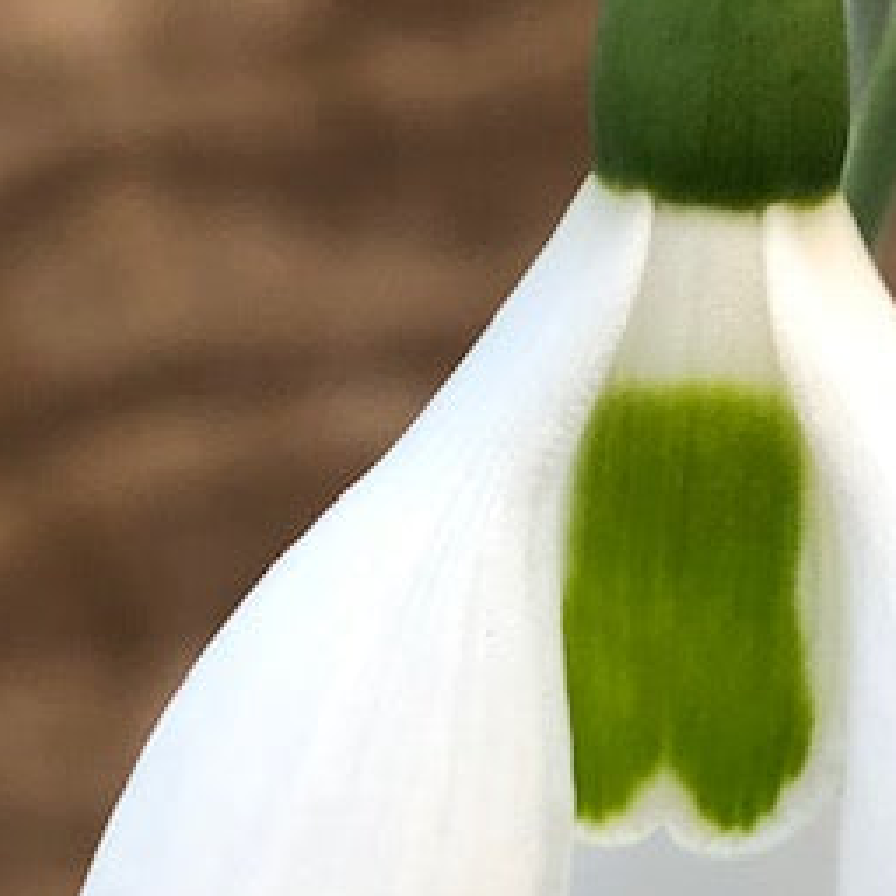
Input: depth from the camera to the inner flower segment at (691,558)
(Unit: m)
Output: Its depth is about 0.081 meters.
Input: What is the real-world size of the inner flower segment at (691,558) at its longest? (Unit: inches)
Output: 0.5 inches or so.
